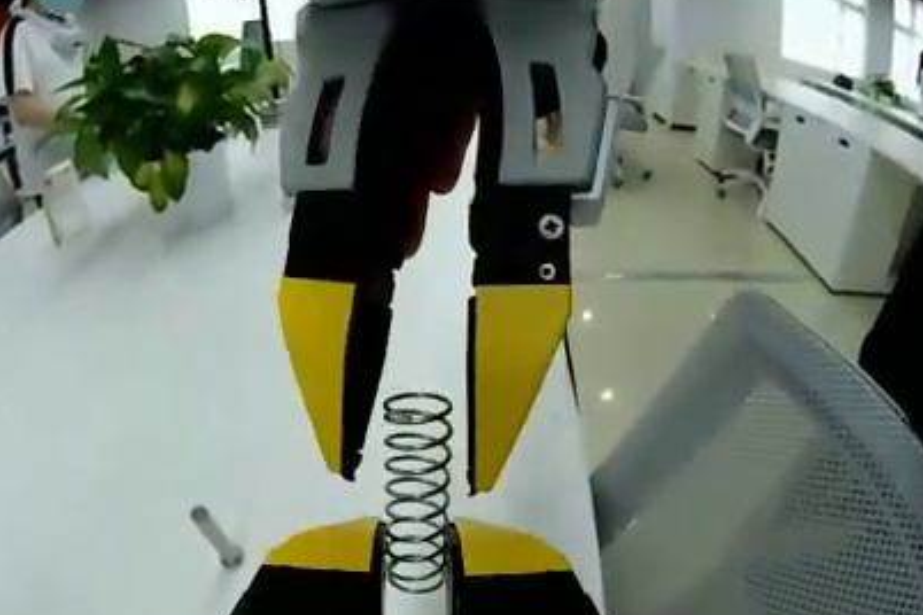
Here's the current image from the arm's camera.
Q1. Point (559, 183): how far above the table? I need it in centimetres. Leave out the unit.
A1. 23.9

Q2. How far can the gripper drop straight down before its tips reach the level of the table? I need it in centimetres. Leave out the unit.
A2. 16.4

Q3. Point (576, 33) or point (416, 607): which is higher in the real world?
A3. point (576, 33)

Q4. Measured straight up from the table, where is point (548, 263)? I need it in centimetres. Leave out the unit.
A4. 22.4

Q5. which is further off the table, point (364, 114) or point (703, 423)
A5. point (364, 114)

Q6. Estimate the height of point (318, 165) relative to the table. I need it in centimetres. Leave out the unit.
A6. 24.1

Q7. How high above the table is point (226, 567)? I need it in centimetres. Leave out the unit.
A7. 0.0

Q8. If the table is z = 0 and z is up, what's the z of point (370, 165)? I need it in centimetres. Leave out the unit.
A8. 23.9

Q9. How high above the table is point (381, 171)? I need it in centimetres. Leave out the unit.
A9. 23.7

